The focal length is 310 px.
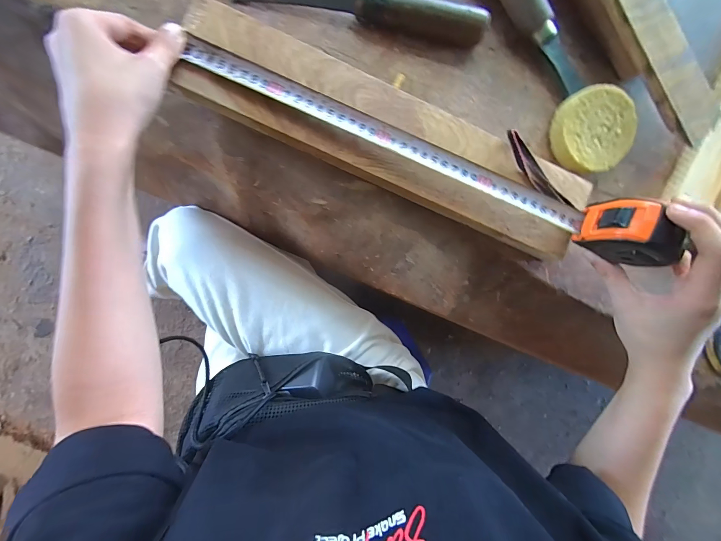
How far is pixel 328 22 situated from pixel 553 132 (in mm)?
248

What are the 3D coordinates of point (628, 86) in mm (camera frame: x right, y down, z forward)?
(282, -194, 329)

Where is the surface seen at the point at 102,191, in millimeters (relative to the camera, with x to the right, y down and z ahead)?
(-177, -54, 215)

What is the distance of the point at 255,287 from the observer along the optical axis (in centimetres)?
39.3

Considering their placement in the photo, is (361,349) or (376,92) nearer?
(376,92)

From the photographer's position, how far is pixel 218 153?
330 mm

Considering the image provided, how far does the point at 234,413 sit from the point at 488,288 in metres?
0.312

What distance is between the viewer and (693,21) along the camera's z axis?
353 mm

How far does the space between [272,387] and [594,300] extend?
0.366 m

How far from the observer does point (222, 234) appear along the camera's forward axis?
0.393m

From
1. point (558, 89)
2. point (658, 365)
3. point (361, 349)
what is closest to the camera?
point (658, 365)

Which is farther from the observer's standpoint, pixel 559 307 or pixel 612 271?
pixel 559 307

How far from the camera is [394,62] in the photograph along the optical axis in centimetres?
30.8

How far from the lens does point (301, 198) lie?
35.7 cm

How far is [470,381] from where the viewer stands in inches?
40.64

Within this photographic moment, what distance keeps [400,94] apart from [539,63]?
0.529ft

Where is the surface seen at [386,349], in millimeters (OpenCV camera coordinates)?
(37, 113, 442)

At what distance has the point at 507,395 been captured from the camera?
1003mm

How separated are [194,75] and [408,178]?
202mm

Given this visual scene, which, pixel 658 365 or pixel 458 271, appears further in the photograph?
pixel 458 271

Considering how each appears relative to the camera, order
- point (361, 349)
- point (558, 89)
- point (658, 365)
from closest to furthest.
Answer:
point (658, 365) < point (558, 89) < point (361, 349)

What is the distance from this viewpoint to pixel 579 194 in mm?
299

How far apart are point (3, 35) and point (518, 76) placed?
1.624 feet
